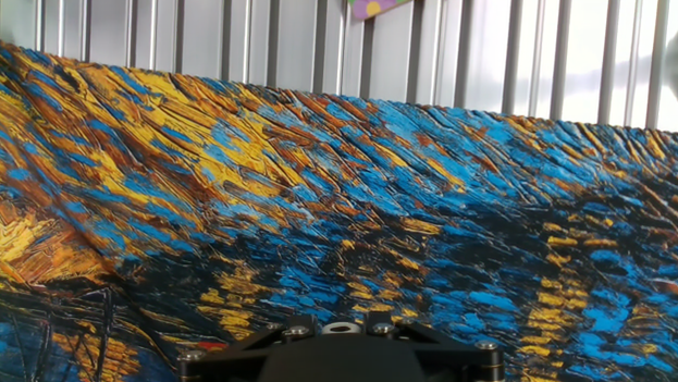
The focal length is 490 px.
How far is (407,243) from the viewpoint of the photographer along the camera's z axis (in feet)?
1.410

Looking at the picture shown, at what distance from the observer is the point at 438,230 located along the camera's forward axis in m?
0.428

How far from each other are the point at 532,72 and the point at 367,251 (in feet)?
0.683

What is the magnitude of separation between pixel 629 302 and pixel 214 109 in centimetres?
39.7

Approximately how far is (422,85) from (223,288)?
249 millimetres

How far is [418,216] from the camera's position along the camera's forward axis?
42.8 cm

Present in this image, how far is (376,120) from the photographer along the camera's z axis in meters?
0.423

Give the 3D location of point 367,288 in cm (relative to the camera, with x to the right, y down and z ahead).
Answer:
(2.5, 8.7, 43.4)

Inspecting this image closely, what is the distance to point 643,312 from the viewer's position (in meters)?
0.426

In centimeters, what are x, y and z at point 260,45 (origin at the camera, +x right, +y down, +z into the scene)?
(-6.7, -12.5, 42.5)

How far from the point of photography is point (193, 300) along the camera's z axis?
433 mm

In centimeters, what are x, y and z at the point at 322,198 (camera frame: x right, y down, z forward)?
(-1.4, 0.7, 42.9)

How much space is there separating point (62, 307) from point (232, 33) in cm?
28.6

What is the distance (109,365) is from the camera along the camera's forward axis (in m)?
0.444

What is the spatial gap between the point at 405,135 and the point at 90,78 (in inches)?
10.84

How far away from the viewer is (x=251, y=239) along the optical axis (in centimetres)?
43.4

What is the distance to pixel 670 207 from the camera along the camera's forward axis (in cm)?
41.8
